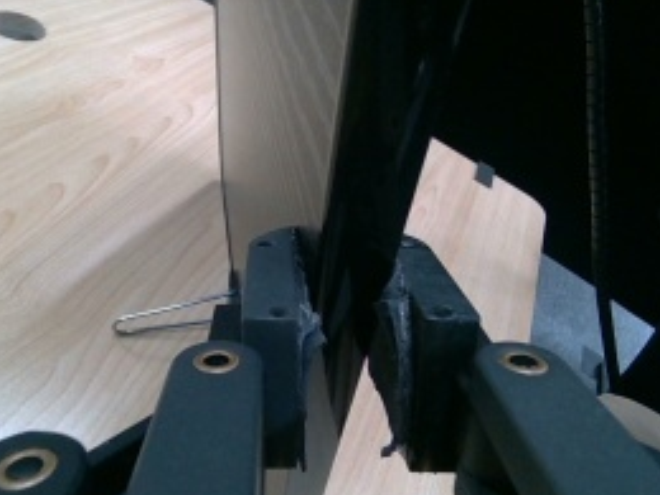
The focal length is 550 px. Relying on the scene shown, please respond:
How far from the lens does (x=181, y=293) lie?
338 millimetres

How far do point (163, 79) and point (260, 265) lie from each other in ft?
1.499

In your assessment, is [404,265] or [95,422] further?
[95,422]

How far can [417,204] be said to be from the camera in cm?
52.8

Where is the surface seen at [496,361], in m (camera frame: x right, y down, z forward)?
(0.022, 0.016, 0.076)

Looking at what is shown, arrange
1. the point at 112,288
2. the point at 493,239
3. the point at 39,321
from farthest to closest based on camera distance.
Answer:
1. the point at 493,239
2. the point at 112,288
3. the point at 39,321

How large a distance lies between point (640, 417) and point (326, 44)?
1.454ft

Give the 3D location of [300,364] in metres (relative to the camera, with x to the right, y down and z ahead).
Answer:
(-0.005, 0.018, 0.082)

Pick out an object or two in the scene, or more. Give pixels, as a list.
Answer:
- bent wire clip (168, 316)
- thin board (300, 128)

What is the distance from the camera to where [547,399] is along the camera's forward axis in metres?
0.069

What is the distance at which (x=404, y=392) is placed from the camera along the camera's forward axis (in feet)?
0.281

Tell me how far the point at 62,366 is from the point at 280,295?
0.233 meters

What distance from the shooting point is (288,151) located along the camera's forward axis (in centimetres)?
13.5

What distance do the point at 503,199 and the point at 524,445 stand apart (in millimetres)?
575

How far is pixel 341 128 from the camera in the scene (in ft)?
0.263

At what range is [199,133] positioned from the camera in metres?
0.466

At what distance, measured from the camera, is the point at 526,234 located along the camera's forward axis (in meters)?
0.576

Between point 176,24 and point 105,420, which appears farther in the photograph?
point 176,24
